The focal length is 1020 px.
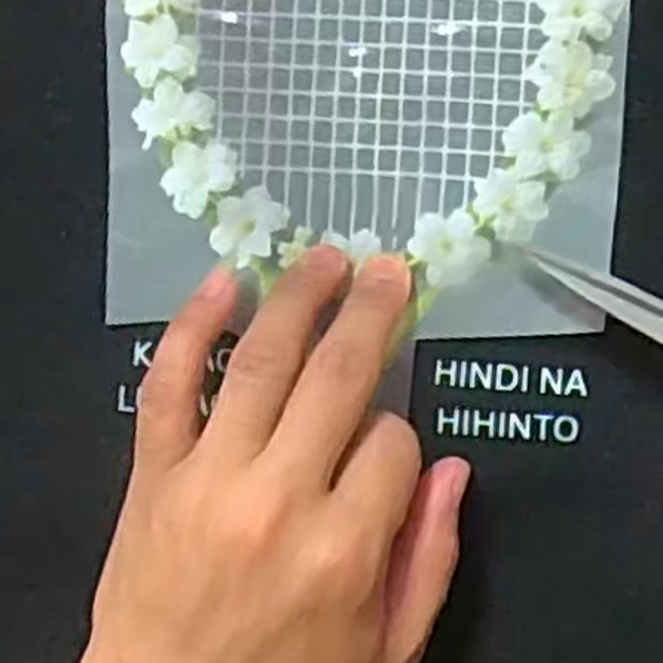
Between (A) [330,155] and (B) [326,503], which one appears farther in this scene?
(A) [330,155]

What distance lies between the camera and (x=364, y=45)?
12.66 inches

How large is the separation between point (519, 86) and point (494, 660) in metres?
0.195

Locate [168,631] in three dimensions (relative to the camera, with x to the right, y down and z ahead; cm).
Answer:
(-4.4, 8.1, 28.6)

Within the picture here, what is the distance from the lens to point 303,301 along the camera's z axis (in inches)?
12.25

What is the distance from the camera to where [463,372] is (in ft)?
1.080

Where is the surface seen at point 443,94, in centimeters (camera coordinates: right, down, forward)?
(3.6, -7.6, 31.9)

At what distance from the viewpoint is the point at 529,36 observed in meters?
0.313

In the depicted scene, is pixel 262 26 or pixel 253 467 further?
pixel 262 26

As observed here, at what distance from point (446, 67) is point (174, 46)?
0.290ft

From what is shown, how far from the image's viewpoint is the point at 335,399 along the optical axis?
28.8 cm

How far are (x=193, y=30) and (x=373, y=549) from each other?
17.3 centimetres

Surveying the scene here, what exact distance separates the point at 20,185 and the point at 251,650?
0.656 feet

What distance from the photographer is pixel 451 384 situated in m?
0.330

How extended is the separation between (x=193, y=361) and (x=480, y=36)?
5.31 inches

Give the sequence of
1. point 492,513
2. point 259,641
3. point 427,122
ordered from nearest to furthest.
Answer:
point 259,641, point 427,122, point 492,513

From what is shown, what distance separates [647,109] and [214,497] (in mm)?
177

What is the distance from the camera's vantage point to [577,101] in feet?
1.033

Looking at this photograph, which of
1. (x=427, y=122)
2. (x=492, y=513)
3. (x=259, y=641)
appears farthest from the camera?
(x=492, y=513)

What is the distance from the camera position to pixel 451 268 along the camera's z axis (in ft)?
1.073

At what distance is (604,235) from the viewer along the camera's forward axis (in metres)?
0.316

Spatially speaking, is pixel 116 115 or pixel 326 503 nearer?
pixel 326 503

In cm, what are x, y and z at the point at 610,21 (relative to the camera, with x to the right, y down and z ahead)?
(8.8, -9.8, 30.9)
